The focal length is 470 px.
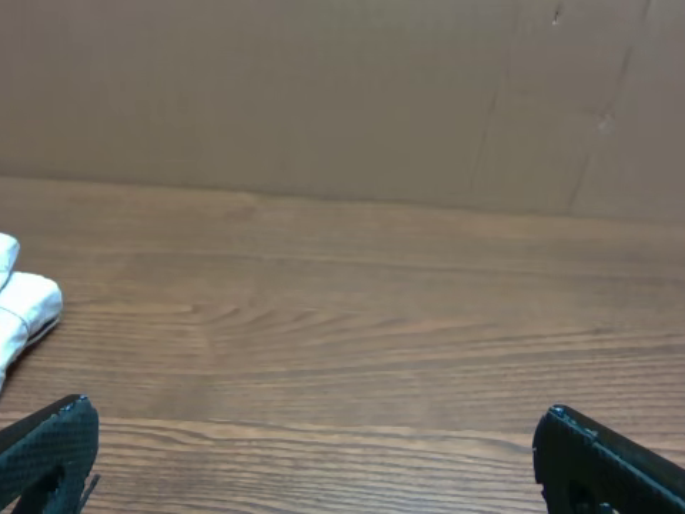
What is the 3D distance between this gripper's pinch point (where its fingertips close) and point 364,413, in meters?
0.229

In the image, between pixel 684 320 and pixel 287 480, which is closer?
pixel 287 480

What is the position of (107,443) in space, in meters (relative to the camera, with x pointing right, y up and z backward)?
(-0.140, -0.111, -0.267)

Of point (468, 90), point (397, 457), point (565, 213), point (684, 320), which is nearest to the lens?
point (397, 457)

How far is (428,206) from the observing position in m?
0.633

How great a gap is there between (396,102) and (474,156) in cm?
12.6

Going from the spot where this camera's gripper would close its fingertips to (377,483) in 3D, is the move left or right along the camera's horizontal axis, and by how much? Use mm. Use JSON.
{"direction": "right", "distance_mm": 26}

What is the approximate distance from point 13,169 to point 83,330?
37.8cm

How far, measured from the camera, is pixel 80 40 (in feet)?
1.679

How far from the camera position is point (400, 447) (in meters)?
0.292

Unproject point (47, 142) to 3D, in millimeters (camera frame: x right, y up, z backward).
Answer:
(-377, 147, -571)

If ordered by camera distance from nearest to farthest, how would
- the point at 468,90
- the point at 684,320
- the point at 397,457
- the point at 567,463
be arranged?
1. the point at 567,463
2. the point at 397,457
3. the point at 684,320
4. the point at 468,90

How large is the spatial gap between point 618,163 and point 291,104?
1.415 ft

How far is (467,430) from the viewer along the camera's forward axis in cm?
31.0

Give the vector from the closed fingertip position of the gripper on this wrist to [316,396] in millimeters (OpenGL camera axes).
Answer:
(-13, -62, -224)

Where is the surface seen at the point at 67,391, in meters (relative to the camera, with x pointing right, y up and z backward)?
(-0.182, -0.089, -0.295)

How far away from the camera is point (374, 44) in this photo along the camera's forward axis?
0.529 metres

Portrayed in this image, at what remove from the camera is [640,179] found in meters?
0.633

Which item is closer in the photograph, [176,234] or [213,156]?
[176,234]

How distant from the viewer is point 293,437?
288 mm

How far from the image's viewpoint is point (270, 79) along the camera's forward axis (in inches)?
21.38

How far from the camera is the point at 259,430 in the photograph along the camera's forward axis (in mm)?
289

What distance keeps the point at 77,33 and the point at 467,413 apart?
1.837 feet

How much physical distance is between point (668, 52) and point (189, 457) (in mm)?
654

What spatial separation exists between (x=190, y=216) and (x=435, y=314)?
0.993 ft

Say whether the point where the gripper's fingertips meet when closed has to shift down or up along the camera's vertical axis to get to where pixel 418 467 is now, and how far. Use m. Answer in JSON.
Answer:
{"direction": "down", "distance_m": 0.093}

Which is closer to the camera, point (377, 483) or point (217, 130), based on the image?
point (377, 483)
